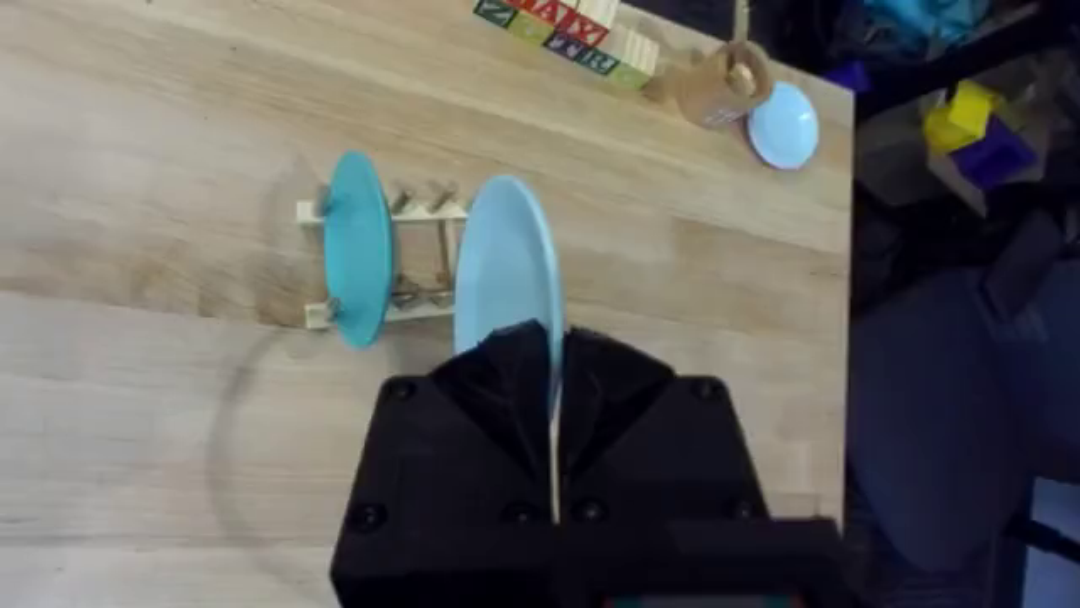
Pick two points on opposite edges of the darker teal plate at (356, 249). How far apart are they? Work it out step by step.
Real size ≈ 11.0 cm
Edges: (351, 152), (367, 345)
Size in the image = √((367 - 351)² + (345 - 152)²) = 194 px
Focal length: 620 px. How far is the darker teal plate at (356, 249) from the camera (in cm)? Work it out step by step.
Depth = focal length · real size / size in the image = 620 · 11.0 / 194 = 35.2 cm
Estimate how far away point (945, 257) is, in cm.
134.2
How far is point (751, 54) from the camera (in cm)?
50.1
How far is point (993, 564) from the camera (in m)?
1.92
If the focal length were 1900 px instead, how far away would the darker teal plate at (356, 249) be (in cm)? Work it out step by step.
Depth = focal length · real size / size in the image = 1900 · 11.0 / 194 = 107.7 cm
